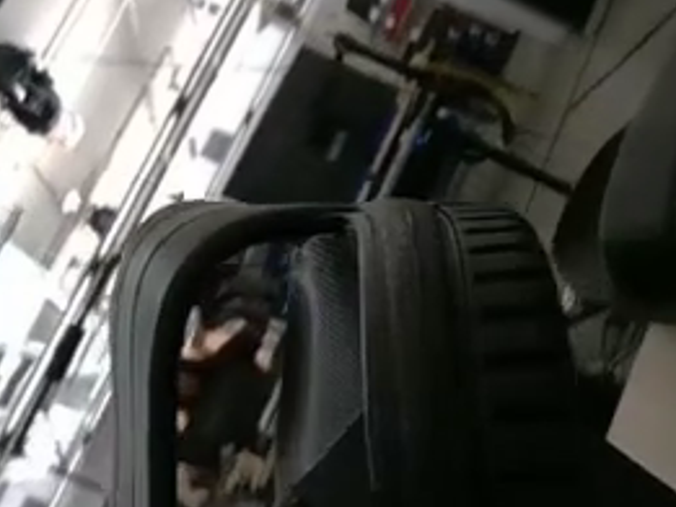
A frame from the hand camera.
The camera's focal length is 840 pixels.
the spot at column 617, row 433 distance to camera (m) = 0.30
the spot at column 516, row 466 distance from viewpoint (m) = 0.07
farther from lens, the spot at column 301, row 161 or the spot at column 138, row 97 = spot at column 138, row 97
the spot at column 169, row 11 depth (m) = 4.77
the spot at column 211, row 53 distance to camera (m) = 4.77
